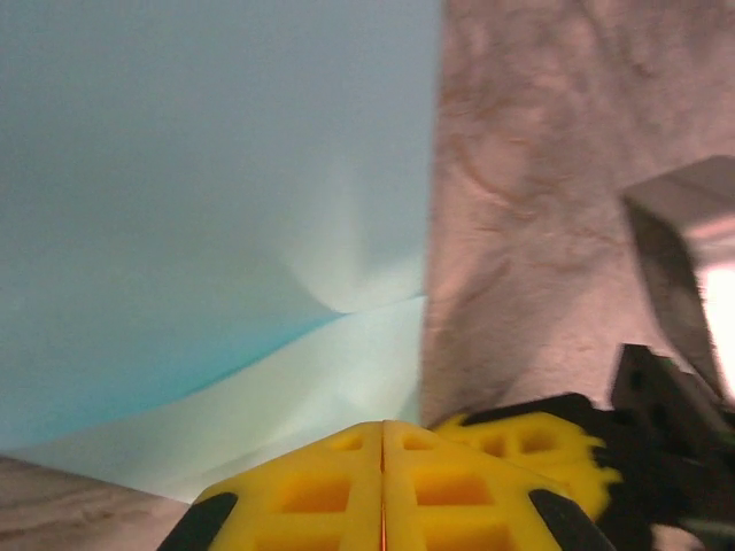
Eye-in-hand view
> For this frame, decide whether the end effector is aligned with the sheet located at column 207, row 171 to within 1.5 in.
No
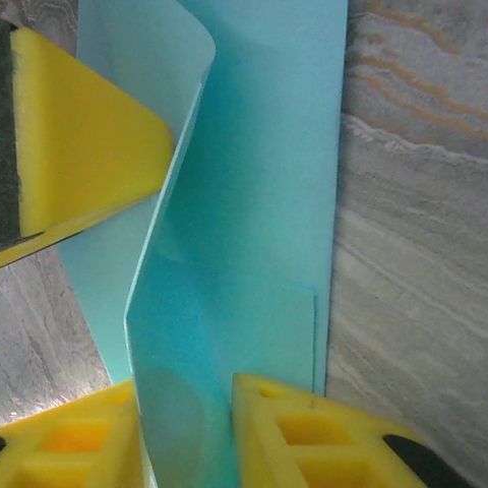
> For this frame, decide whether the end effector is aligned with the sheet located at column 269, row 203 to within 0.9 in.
No
